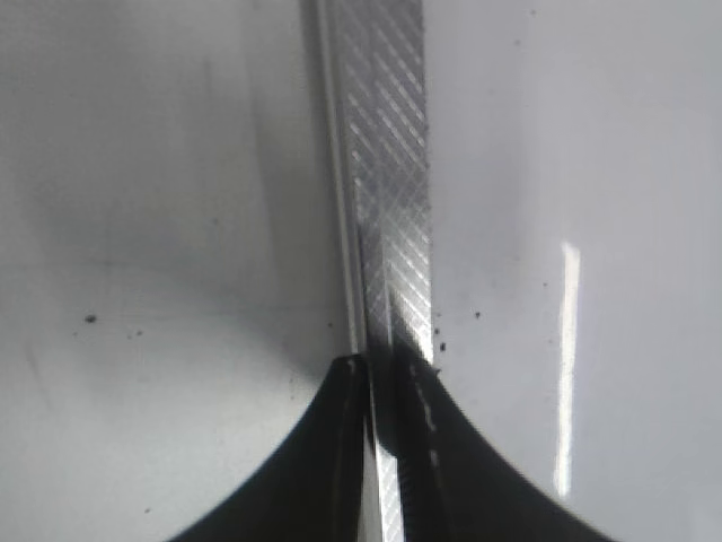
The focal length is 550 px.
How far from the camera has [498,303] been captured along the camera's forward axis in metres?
0.12

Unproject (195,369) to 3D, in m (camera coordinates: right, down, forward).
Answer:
(-0.035, 0.023, 0.114)

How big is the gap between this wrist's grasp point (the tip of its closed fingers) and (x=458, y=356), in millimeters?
23

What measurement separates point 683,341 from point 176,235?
0.405ft

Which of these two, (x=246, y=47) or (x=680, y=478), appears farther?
(x=680, y=478)

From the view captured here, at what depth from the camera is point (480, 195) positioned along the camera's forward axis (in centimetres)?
11.6

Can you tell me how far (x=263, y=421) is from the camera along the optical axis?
0.399ft

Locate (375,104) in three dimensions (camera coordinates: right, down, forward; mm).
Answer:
(2, -28, 102)

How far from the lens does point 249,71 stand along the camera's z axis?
0.314 feet

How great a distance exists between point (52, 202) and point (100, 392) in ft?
0.13

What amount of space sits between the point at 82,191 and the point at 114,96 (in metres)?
0.02

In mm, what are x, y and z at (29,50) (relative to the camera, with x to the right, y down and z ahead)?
(-54, -33, 90)

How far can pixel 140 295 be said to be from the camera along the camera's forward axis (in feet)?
0.35

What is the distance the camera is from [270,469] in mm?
78

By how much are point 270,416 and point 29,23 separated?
8.6cm

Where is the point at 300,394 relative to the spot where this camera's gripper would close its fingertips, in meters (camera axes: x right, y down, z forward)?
(-0.016, -0.002, 0.001)

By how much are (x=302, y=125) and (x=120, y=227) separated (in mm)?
39

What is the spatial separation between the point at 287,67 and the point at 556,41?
2.04 inches

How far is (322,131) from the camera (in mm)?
102

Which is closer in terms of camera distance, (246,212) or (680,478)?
(246,212)

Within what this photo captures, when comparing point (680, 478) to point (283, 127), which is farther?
point (680, 478)

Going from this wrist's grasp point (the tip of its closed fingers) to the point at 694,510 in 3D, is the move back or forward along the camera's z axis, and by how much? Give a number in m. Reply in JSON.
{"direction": "forward", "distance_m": 0.044}

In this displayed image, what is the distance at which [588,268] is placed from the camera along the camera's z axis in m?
0.13

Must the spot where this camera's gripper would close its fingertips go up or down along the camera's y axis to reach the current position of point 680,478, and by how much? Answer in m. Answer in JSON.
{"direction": "down", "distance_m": 0.030}

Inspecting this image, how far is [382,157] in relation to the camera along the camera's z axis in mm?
105
